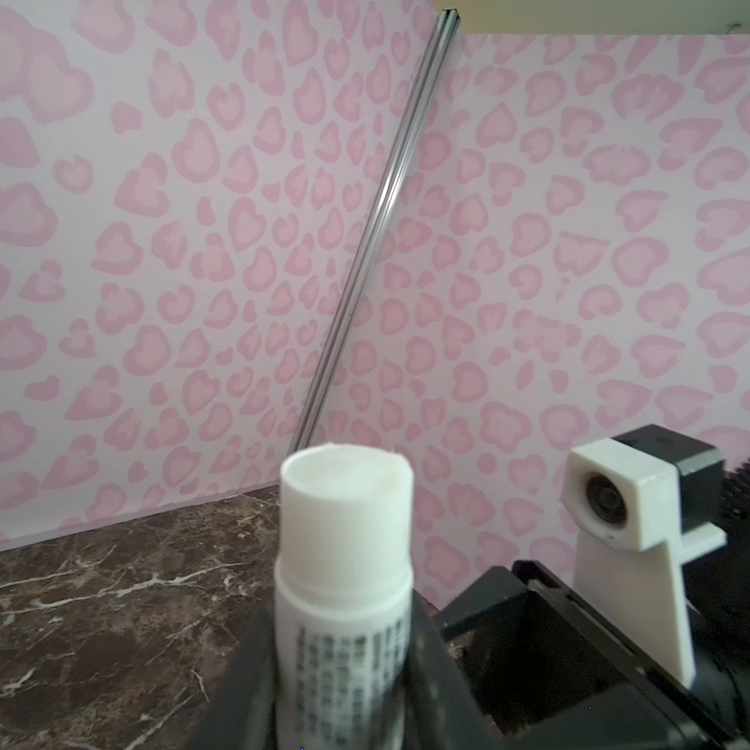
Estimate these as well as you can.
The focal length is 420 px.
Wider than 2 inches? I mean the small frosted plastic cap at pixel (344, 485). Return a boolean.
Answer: false
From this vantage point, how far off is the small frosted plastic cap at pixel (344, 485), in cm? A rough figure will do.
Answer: roughly 7 centimeters
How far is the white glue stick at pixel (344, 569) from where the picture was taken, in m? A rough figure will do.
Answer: roughly 0.07 meters
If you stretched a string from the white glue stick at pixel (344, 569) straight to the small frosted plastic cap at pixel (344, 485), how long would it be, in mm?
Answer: roughly 12 millimeters
